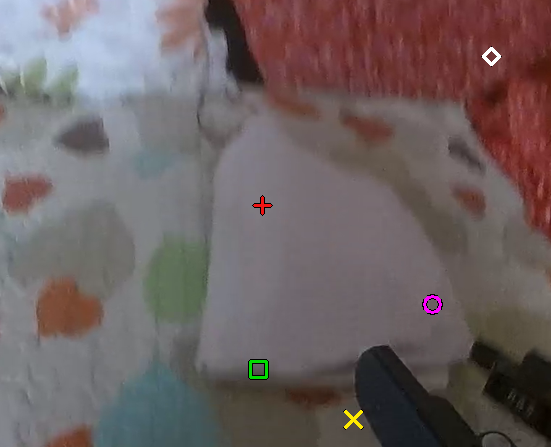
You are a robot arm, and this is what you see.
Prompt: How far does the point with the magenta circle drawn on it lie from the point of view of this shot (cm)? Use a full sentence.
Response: Looking through the camera, the point with the magenta circle drawn on it is about 35.2 centimeters away.

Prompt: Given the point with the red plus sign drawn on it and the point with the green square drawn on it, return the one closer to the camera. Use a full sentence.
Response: Of the point with the red plus sign drawn on it and the point with the green square drawn on it, the lower depth value goes to the point with the green square drawn on it.

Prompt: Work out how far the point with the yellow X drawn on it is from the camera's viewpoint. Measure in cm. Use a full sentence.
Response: The camera is separated from the point with the yellow X drawn on it by 29.2 centimeters.

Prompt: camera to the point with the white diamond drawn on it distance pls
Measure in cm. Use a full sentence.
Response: From the viewpoint of this photo, the point with the white diamond drawn on it is 72.7 centimeters away.

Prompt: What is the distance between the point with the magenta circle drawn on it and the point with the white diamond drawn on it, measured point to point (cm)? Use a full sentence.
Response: The distance of the point with the magenta circle drawn on it from the point with the white diamond drawn on it is about 59.7 centimeters.

